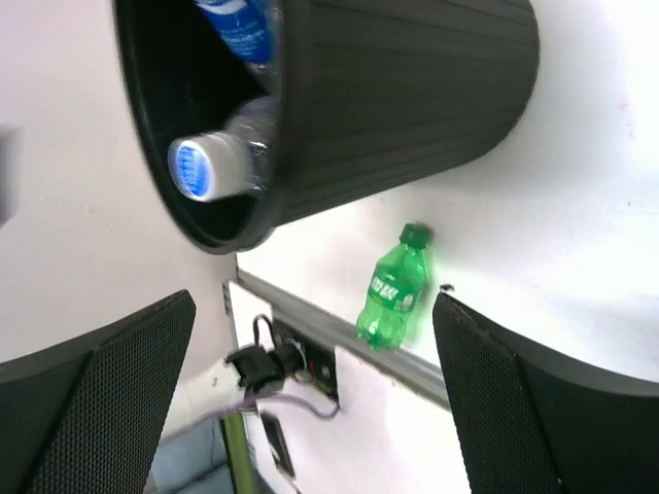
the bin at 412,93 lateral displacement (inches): right: 2.0
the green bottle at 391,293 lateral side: right
